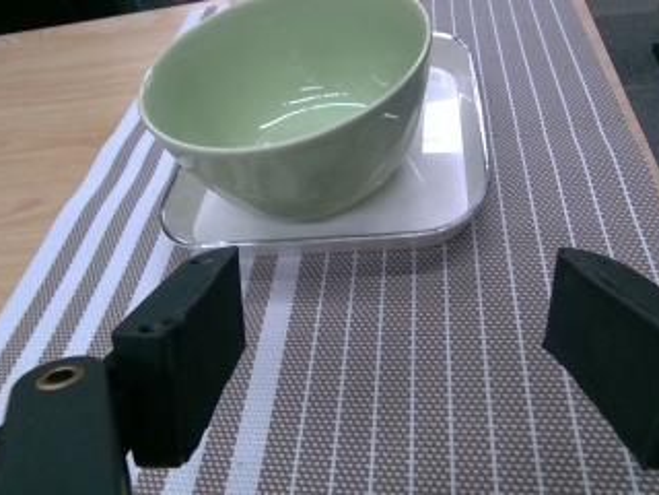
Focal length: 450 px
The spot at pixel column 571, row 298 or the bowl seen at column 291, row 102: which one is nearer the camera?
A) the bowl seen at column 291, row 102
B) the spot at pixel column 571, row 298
B

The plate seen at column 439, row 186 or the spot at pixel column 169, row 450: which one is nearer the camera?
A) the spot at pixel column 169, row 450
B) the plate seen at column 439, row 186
A

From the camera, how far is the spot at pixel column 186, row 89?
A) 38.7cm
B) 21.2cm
B

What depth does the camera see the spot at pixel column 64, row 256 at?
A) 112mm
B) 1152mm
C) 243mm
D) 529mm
C

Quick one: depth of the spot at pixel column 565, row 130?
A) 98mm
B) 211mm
B

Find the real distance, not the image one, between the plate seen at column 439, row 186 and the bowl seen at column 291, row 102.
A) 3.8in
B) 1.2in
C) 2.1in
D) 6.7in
A

